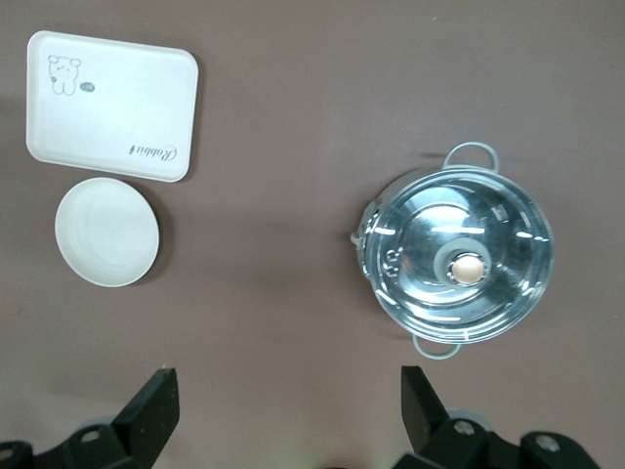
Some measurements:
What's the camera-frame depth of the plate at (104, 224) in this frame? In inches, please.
27.5 inches
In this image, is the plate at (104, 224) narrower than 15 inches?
Yes
